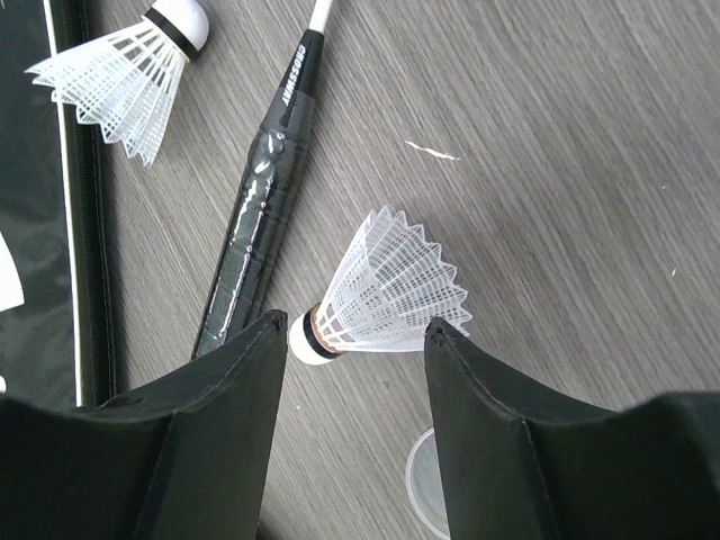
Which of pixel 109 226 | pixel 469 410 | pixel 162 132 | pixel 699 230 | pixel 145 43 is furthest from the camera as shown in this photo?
pixel 109 226

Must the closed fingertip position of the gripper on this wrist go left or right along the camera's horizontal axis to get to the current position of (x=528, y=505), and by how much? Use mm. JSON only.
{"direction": "right", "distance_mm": 27}

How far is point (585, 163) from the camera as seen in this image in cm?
18.3

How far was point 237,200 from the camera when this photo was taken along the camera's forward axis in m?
0.207

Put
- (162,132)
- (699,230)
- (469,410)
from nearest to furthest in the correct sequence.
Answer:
1. (469,410)
2. (699,230)
3. (162,132)

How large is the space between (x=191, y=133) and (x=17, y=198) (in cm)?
11.3

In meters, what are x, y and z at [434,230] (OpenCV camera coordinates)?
(0.034, -0.018, 0.204)

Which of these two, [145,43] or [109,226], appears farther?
[109,226]

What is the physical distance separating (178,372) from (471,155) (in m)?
0.154

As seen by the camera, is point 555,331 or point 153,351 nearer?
point 555,331

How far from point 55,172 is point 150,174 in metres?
0.051

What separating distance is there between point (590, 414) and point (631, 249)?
141 millimetres

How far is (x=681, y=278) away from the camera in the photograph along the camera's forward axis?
17.8 cm

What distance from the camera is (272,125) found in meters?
0.197

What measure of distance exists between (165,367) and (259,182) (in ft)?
0.427

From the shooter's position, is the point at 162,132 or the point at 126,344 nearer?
the point at 162,132

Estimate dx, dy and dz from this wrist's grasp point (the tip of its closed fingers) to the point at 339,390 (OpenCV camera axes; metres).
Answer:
(-0.009, 0.044, 0.077)

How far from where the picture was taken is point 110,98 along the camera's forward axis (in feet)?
0.637

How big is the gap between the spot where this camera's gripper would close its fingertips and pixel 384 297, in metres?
0.034

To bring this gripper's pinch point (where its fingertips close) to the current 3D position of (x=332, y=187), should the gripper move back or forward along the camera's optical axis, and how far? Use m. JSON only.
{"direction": "forward", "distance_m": 0.066}

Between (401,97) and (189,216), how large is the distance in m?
0.129

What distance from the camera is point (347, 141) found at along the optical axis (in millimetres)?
211

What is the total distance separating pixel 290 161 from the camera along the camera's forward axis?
20.0 cm

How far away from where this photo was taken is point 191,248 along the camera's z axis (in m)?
0.242

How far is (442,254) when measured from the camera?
20.4cm

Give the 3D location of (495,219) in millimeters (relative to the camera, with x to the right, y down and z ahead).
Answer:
(60, -22, 196)

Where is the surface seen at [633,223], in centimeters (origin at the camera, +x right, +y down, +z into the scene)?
(11.3, -1.9, 18.1)
